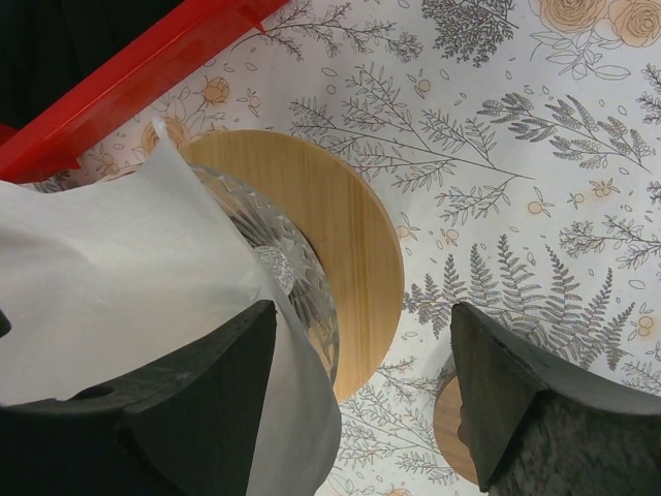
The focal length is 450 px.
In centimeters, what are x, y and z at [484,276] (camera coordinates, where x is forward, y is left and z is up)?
(29.8, -10.6, -1.9)

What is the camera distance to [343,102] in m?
0.30

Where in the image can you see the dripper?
(289,264)

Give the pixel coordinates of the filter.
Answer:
(98, 269)

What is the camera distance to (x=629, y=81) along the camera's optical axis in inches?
10.08

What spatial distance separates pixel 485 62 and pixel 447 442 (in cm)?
25.2

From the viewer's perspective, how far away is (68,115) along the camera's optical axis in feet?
0.87

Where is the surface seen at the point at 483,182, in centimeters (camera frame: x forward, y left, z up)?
(28.8, -10.1, 4.3)

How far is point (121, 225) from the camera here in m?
0.13

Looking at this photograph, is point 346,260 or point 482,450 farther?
point 346,260

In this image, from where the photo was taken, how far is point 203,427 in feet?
0.28

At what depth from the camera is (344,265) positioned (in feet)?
0.56

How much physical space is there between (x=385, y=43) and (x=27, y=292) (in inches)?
9.74

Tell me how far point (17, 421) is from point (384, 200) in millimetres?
274

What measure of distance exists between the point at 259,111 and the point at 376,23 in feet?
0.32

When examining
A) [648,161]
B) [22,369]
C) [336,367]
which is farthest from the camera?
[648,161]

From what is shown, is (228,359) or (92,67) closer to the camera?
(228,359)

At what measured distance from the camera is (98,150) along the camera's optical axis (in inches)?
13.93

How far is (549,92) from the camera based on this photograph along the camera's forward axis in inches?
10.57
